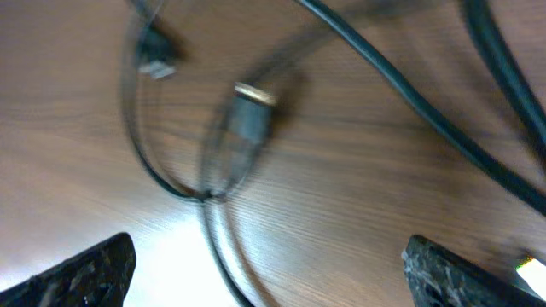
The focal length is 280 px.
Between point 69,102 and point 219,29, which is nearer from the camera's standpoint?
point 219,29

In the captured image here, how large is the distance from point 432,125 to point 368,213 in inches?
1.79

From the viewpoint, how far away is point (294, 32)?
14.3 centimetres

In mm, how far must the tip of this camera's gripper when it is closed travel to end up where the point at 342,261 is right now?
52

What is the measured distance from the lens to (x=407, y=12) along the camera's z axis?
114 millimetres

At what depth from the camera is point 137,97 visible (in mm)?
224

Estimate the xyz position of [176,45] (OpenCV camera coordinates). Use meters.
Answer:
(-0.067, -0.076, 0.196)

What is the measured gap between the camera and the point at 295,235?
145 mm

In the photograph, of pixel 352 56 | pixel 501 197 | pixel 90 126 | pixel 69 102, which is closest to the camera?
pixel 501 197

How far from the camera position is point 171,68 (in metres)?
0.197

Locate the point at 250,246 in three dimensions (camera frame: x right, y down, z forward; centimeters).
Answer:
(-1.2, 5.5, 16.2)

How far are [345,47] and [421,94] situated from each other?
0.131ft

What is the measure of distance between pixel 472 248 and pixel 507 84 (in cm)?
6.0

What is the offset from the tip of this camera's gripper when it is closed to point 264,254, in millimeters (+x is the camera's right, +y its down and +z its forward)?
(-4, 23, 61)

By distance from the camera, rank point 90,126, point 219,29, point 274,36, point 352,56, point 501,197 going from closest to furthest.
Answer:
point 501,197 → point 352,56 → point 274,36 → point 219,29 → point 90,126

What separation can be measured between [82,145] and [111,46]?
4.18 inches

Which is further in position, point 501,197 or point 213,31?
point 213,31

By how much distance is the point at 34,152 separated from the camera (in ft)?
1.171

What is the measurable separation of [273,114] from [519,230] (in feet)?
0.369

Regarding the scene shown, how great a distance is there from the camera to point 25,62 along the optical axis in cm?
37.4

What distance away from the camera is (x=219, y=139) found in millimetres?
174

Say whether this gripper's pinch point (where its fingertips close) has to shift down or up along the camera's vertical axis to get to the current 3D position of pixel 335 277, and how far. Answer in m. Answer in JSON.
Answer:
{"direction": "down", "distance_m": 0.026}

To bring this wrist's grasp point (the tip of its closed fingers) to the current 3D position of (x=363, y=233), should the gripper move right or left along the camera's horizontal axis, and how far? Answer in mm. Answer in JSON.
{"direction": "right", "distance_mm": 42}

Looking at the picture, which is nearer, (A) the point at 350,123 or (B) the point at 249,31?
(A) the point at 350,123

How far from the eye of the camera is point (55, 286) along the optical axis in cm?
6.2

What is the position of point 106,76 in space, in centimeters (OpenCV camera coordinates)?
(-15.1, -7.0, 25.3)

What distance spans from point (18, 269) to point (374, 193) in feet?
1.695
